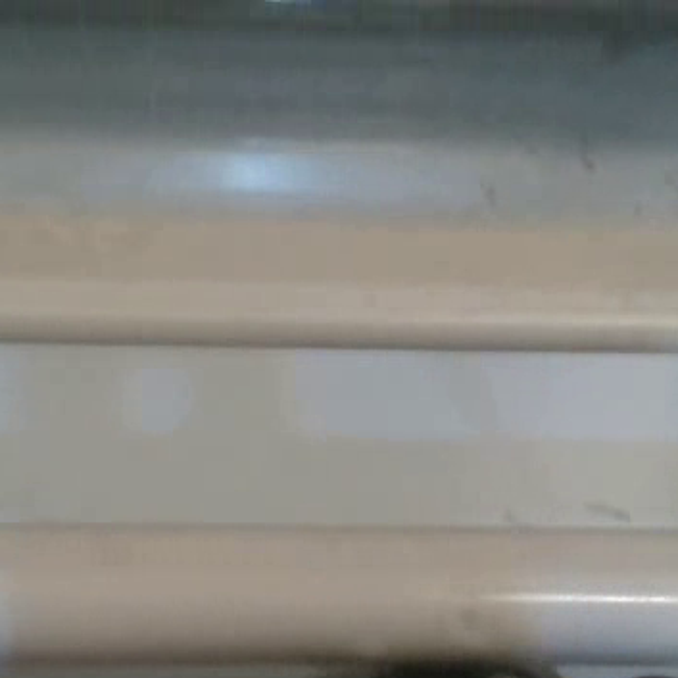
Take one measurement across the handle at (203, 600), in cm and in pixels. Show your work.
Actual size ≈ 1.8 cm
Edge pixels: (203, 531), (203, 659)
Size in the image = 659 - 531 = 128 px
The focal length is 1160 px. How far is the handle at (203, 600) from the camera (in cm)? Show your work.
Depth = focal length × actual size / size in the image = 1160 × 1.8 / 128 = 16.3 cm
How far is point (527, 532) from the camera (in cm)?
17.1
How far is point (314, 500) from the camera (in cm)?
30.3
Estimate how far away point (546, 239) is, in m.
0.157
